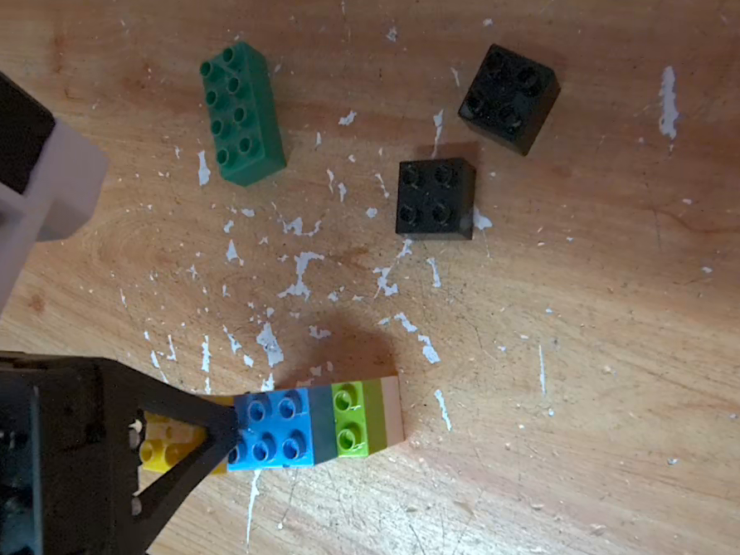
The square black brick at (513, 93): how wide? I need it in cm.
about 3.6 cm
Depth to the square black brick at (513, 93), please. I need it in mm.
about 242 mm
